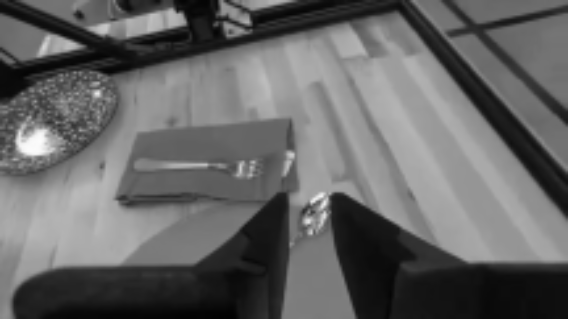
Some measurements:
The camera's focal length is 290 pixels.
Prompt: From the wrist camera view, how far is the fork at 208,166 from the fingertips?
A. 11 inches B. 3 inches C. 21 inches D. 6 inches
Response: A.

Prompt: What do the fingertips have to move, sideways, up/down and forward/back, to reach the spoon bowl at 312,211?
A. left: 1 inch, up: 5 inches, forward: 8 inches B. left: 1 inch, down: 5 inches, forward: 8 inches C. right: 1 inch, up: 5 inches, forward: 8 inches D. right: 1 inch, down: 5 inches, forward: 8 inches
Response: D.

